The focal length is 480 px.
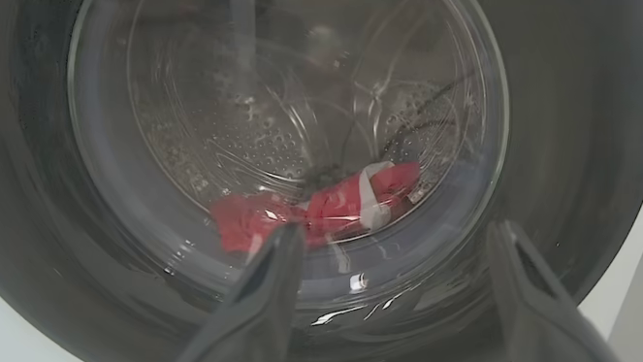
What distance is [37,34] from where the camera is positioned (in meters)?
0.31

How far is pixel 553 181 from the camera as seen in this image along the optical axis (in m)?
0.31

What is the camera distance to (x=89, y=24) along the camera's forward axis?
0.33 meters

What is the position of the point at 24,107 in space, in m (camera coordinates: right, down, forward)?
(-0.187, -0.047, 0.330)

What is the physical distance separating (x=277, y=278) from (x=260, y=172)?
368 mm

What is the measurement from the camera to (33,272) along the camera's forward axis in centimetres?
35.8

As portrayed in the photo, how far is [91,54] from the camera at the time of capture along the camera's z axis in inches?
13.56

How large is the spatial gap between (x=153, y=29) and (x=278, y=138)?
13.3 cm

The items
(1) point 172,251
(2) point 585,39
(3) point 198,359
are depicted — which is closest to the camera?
(3) point 198,359

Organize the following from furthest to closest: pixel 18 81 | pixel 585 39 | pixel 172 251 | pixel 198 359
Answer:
pixel 172 251 → pixel 18 81 → pixel 585 39 → pixel 198 359

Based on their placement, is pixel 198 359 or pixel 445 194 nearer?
pixel 198 359

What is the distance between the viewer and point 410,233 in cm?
42.1

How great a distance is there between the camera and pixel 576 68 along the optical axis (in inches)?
10.87

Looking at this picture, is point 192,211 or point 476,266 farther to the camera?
point 192,211

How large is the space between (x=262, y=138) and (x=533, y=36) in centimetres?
24.6

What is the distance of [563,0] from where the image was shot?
26.0 cm

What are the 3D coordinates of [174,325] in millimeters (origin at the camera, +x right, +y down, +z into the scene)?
(-113, 113, 386)

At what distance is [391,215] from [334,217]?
56mm

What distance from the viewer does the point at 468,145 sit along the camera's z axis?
36.7cm

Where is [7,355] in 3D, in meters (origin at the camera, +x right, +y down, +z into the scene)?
(-0.267, 0.151, 0.439)

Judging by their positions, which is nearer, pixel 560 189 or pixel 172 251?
pixel 560 189

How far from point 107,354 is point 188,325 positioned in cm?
6.4

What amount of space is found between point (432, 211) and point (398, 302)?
0.09m
